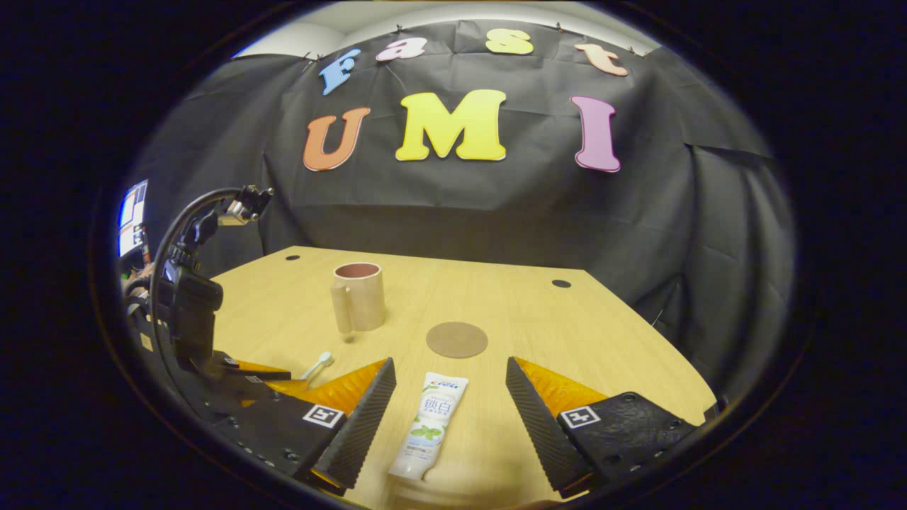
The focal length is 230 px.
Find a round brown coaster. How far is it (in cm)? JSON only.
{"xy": [458, 341], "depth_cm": 32.8}
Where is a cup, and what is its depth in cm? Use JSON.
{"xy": [357, 289], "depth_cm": 30.1}
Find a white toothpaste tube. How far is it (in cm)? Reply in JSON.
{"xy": [442, 390], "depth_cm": 21.1}
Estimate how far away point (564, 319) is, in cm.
39.2
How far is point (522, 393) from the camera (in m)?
0.10
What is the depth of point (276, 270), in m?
0.53
